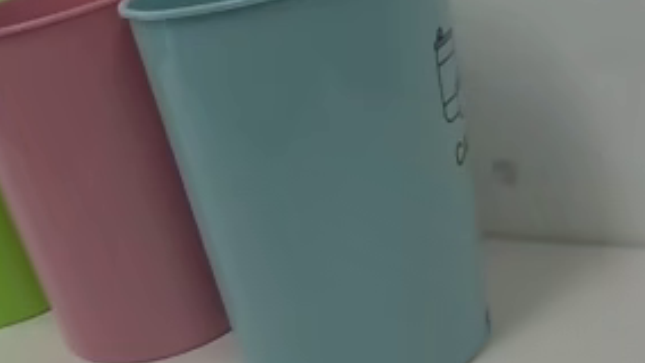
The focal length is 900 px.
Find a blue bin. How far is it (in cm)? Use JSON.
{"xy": [319, 132], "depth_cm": 40.8}
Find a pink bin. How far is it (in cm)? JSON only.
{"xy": [60, 103], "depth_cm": 49.7}
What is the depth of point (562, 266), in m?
0.56
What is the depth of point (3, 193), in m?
0.56
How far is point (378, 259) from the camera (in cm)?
43.9
